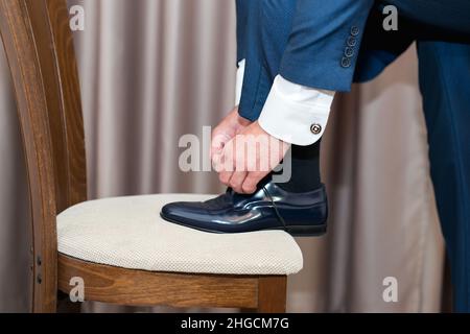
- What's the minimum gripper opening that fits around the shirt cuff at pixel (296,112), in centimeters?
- about 11 cm
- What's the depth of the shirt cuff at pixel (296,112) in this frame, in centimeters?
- about 159 cm
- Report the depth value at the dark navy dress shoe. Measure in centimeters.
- about 168 cm
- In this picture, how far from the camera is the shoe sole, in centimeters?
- about 173 cm
